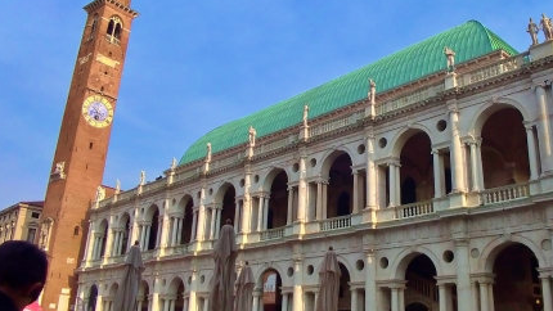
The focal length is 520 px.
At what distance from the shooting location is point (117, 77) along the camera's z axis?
2211 inches

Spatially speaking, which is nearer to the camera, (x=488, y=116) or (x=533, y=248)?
(x=533, y=248)

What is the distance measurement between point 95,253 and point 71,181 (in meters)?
7.10

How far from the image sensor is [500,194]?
21.3 m

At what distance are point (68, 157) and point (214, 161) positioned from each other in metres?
18.7

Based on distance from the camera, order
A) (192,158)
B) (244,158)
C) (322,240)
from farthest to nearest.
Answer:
(192,158) → (244,158) → (322,240)

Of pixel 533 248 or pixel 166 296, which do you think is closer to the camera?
pixel 533 248

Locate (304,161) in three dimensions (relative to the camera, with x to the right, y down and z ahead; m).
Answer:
(1.72, 0.32, 30.73)

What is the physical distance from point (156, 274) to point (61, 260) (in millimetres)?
14276

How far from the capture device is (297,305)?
1118 inches

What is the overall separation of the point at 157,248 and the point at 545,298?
96.2ft

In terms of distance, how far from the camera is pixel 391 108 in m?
27.0

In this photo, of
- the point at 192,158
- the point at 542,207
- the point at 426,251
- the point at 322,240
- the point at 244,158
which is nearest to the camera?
the point at 542,207

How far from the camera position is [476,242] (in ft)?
70.4

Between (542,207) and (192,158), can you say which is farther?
(192,158)

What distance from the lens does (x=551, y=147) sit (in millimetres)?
19876

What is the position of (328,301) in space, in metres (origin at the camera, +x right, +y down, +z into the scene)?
(1.90, 5.16, 18.45)

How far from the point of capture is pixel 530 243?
1973 centimetres

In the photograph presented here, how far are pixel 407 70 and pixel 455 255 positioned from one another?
44.5 feet

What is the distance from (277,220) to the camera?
37.3 metres

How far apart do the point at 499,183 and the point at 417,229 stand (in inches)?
278

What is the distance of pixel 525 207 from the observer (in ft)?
65.5

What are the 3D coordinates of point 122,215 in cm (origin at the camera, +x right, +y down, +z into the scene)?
(-1298, 509, 4713)
